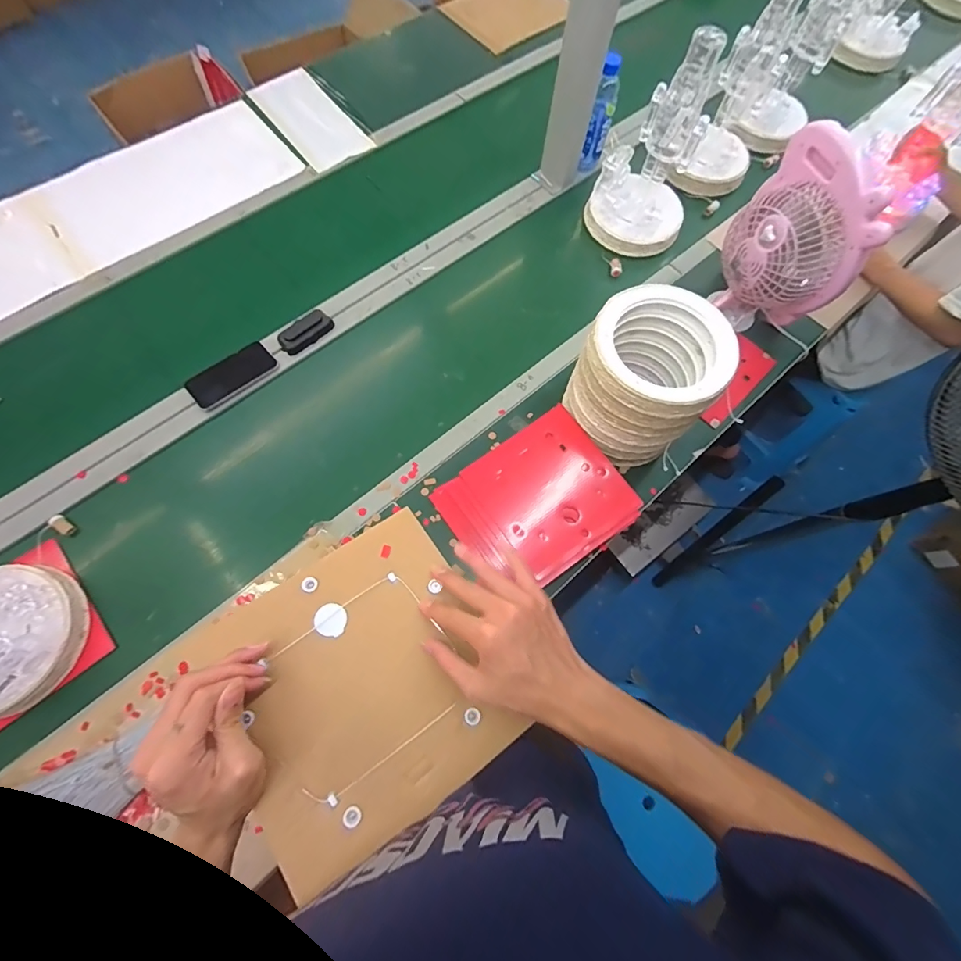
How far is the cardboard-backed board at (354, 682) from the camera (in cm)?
36.8
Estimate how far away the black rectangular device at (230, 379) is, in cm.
82.1
